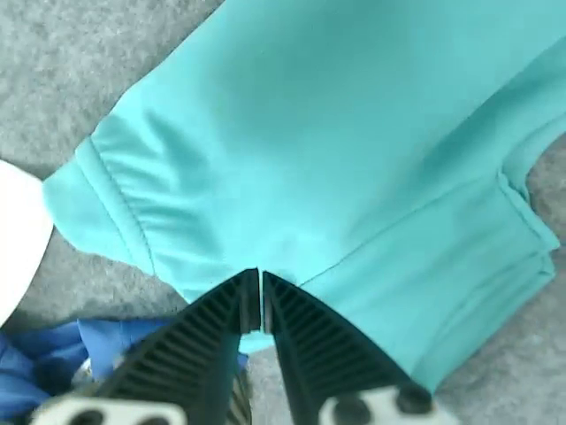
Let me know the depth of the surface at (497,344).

20.2 centimeters

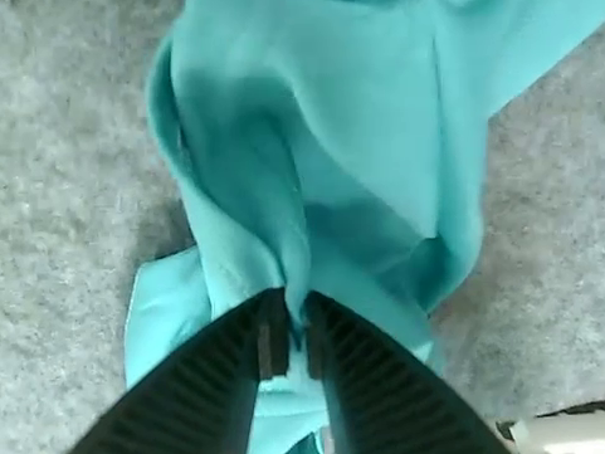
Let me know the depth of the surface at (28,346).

21.4 centimeters

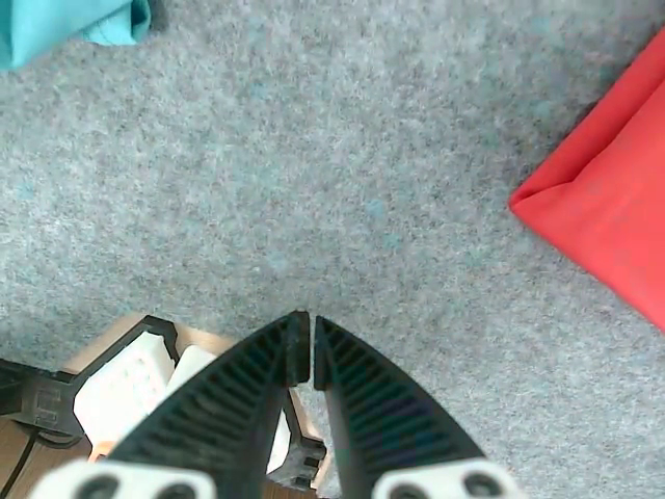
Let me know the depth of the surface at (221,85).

18.4 centimeters

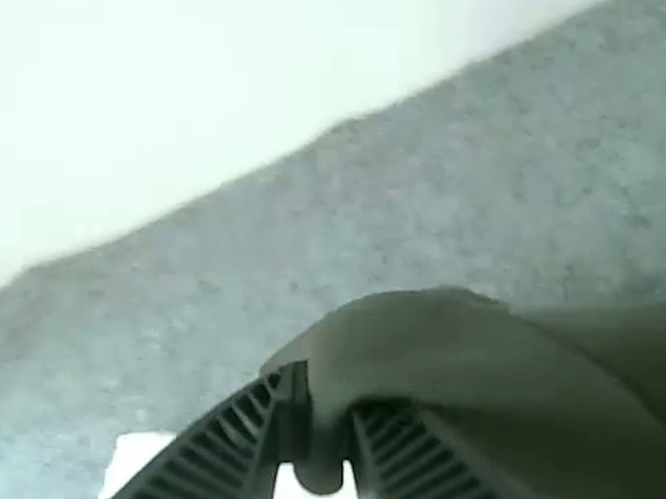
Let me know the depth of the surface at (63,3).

39.7 centimeters

